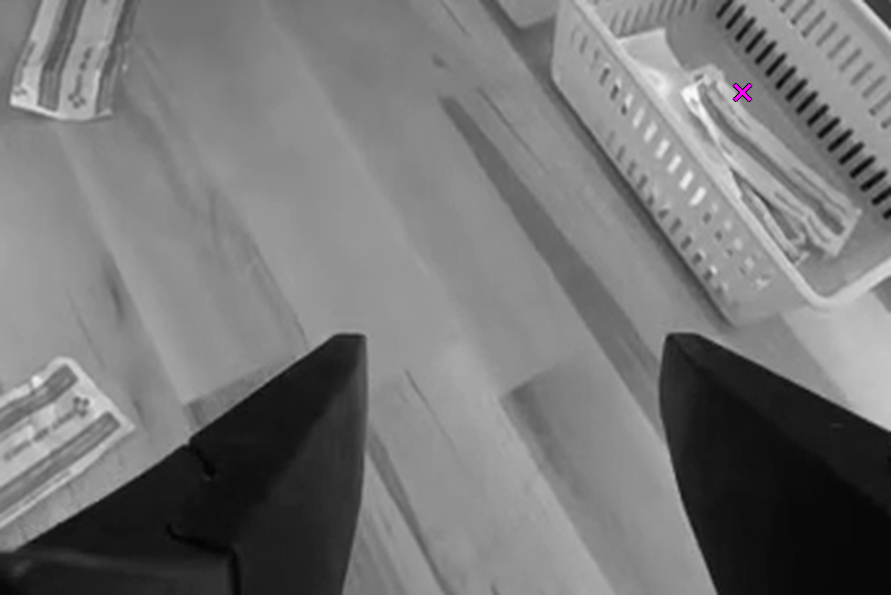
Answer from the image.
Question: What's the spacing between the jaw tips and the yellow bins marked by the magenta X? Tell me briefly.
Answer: About 28.7 cm from the yellow bins marked by the magenta X.

